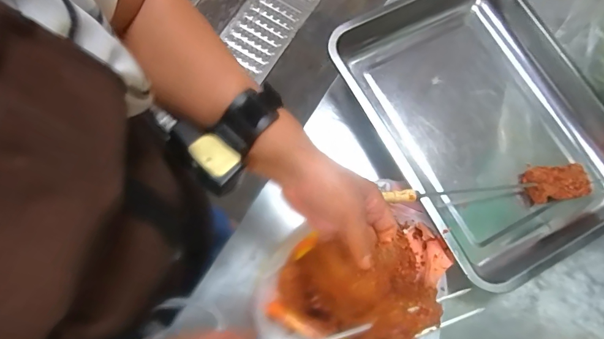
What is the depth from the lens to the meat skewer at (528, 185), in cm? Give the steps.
Edge pixels: (385, 201), (585, 169)
Real size parallel to the image plane ≈ 25.9 cm
Apparent size = sqrt((585 - 385)^2 + (201 - 169)^2) = 203 px
Focal length ≈ 370 px
Distance from the camera = focal length * real size / apparent size = 370 * 25.9 / 203 = 47.2 cm
